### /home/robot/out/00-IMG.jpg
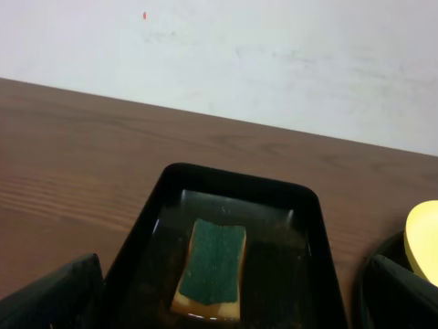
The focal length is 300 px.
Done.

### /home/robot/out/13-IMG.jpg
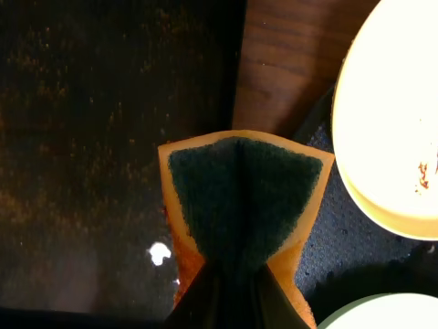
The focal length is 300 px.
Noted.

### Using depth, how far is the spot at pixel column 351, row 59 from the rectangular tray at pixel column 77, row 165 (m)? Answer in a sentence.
The estimated distance from the rectangular tray at pixel column 77, row 165 to the spot at pixel column 351, row 59 is 0.193 m.

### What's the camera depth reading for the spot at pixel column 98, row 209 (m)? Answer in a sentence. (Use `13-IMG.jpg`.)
The spot at pixel column 98, row 209 lies at roughly 0.214 m from the camera.

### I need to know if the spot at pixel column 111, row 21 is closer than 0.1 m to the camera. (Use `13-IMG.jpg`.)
no

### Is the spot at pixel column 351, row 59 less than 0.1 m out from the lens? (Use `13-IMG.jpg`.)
no

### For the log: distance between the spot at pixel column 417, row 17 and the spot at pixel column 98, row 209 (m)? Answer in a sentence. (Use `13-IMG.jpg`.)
The Euclidean distance from the spot at pixel column 417, row 17 to the spot at pixel column 98, row 209 measures 0.246 m.

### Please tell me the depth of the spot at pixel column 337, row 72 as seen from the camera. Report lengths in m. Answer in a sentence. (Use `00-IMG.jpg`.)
From the lens, the spot at pixel column 337, row 72 is about 0.541 m away.

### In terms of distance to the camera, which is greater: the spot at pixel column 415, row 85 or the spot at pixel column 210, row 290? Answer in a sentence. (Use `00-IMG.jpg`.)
Of the spot at pixel column 415, row 85 and the spot at pixel column 210, row 290, the more distant from the viewpoint is the spot at pixel column 415, row 85.

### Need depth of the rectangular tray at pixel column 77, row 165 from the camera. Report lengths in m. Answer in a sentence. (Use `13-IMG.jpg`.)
The image puts the rectangular tray at pixel column 77, row 165 at a depth of 0.210 m.

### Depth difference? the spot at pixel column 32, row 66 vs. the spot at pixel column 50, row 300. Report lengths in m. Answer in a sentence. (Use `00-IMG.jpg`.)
The range offset of the spot at pixel column 32, row 66 beyond the spot at pixel column 50, row 300 is 0.531 m.

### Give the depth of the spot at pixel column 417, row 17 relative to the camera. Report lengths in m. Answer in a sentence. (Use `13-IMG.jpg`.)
Seen from the camera, the spot at pixel column 417, row 17 lies at a depth of 0.179 m.

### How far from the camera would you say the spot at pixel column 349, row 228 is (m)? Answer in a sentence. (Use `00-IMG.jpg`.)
The distance between the camera and the spot at pixel column 349, row 228 comes out to 0.370 m.

